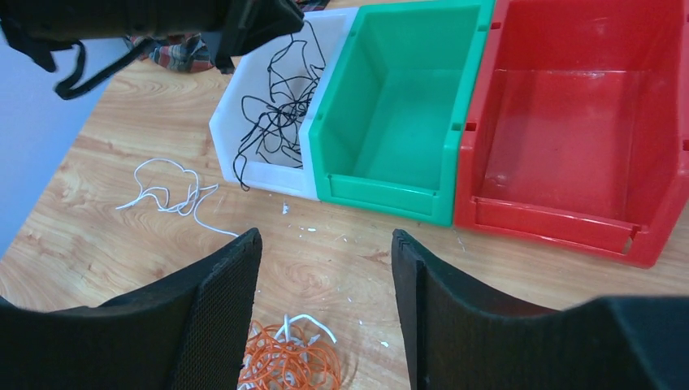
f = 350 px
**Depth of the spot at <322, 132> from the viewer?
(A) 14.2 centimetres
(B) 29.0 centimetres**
B

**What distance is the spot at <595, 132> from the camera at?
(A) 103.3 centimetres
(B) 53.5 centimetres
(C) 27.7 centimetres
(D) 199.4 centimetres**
C

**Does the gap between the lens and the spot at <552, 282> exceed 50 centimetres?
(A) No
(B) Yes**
A

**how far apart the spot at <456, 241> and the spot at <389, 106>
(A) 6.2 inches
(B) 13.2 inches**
A

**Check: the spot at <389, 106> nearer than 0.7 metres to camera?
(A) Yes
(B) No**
A

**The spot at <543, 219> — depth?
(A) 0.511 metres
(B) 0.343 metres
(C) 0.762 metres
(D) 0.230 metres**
D

